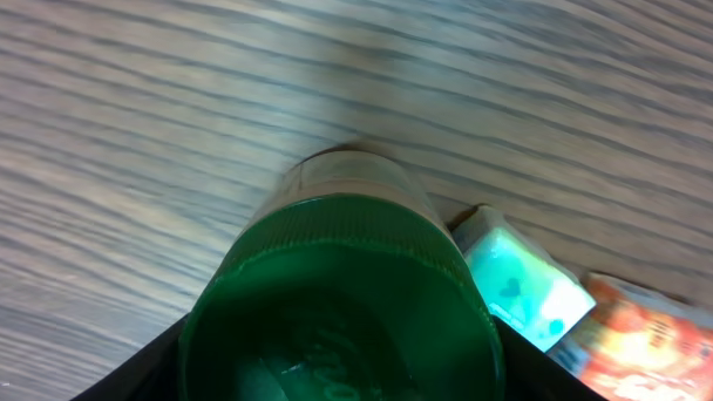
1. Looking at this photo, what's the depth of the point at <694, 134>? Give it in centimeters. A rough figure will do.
About 14 centimeters.
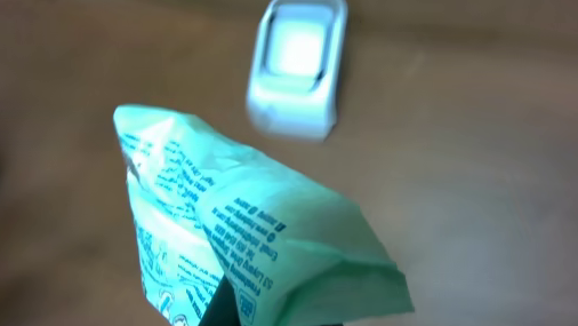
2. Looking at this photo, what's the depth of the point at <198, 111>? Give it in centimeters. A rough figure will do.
About 48 centimeters.
